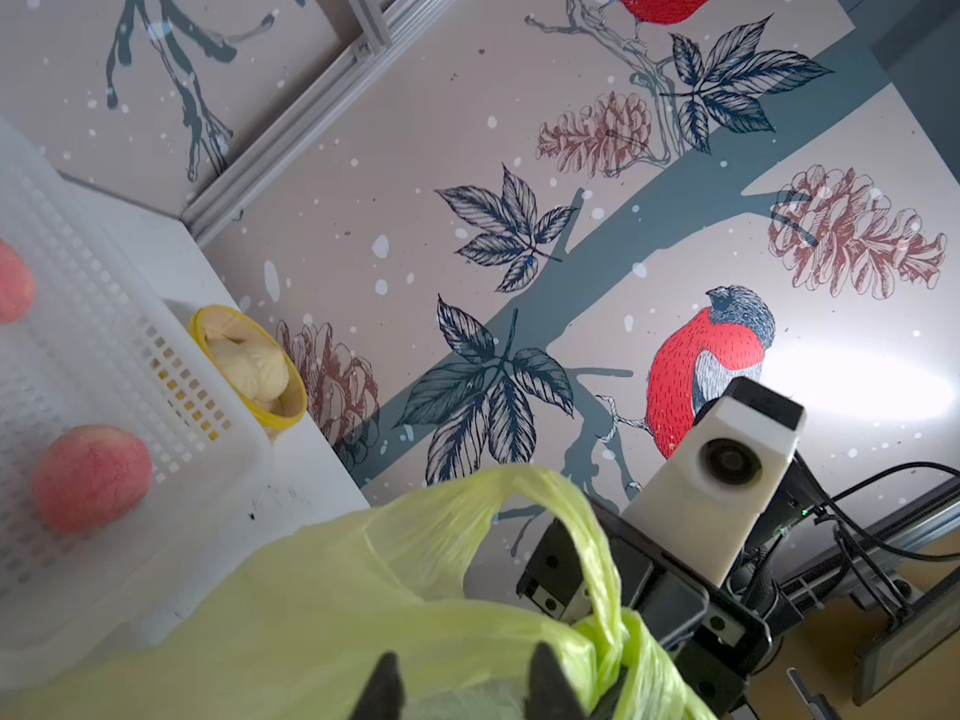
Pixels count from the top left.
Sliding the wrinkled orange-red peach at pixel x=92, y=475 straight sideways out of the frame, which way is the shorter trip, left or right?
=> left
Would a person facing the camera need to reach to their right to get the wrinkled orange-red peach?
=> yes
